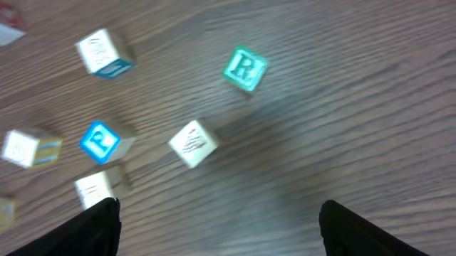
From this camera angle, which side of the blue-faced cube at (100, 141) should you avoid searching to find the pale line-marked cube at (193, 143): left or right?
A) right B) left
B
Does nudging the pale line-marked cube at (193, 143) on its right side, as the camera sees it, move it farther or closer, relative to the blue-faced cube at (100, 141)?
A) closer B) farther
A
